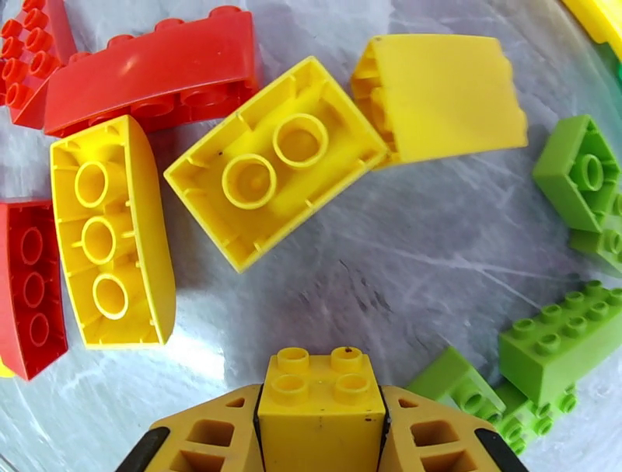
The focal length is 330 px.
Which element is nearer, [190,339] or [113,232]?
[113,232]

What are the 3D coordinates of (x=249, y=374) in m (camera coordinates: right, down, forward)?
(-0.024, 0.048, 0.106)

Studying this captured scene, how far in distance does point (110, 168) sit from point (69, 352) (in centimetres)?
8.7

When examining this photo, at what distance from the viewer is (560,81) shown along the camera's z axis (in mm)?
101

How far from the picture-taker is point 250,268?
0.10 m

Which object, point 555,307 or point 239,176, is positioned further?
point 555,307

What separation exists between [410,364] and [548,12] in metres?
0.18

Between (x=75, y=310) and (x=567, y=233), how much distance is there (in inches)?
7.25

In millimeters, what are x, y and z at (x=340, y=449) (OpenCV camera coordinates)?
(5, 53, 69)

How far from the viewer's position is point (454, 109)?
0.07 metres

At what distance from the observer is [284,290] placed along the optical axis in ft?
0.34

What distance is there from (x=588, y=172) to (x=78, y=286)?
0.584ft

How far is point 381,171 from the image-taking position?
0.329 ft

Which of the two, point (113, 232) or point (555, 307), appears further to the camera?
point (555, 307)

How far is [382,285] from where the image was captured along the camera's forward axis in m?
0.10

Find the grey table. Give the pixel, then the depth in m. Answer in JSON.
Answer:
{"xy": [404, 256], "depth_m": 0.104}

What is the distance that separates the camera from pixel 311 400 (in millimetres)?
74

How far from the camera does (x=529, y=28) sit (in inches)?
3.80
